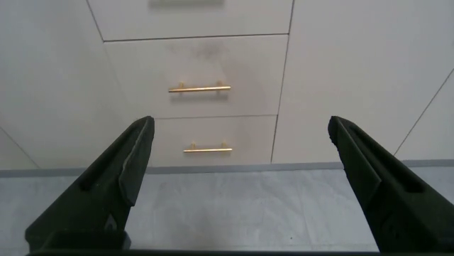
Prompt: please estimate depth for the handle @ x=221, y=87
A: 36.0 centimeters B: 55.4 centimeters
Response: B

Prompt: How long is the drawer @ x=240, y=60, as best you can tell?
A: 70.9 centimeters B: 38.7 centimeters C: 129.9 centimeters
Response: B

Prompt: depth from camera for the drawer @ x=240, y=60
A: 51.3 centimeters B: 30.0 centimeters C: 10.3 centimeters D: 17.6 centimeters
Response: A

